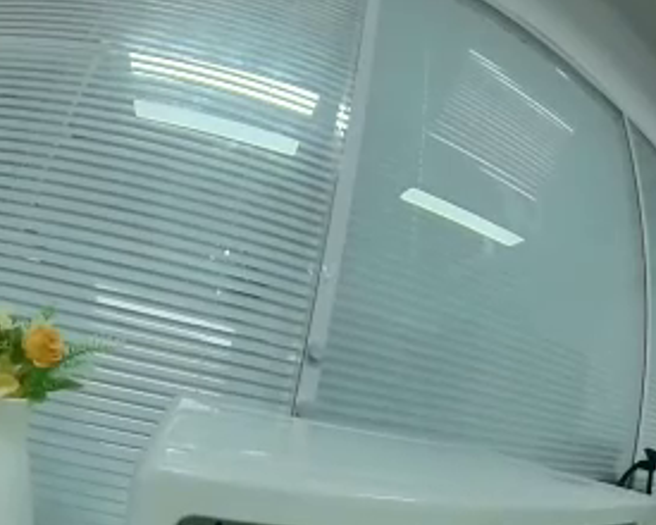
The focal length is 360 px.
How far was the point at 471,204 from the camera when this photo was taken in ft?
2.573

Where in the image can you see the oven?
[461,480]

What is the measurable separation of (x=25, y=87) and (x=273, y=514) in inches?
31.46

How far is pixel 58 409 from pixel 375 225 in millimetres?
612

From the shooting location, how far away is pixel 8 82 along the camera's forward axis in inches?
20.38

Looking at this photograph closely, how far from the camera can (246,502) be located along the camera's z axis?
0.334 feet

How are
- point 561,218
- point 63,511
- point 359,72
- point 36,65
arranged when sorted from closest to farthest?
point 63,511, point 36,65, point 359,72, point 561,218

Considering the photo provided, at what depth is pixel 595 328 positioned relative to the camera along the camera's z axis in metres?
0.867

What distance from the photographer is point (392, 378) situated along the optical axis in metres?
0.604

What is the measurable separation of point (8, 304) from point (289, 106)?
599mm

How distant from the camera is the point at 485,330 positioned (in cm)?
70.9

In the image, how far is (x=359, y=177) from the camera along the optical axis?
69.4cm

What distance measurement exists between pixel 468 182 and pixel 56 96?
2.691ft

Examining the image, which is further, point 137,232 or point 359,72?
point 359,72

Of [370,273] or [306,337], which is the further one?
[370,273]

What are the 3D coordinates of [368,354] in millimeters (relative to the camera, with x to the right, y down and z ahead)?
(71, 152, 600)

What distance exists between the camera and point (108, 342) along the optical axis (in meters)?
0.464

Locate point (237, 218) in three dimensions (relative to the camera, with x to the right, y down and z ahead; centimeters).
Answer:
(-14.7, -7.6, 59.5)
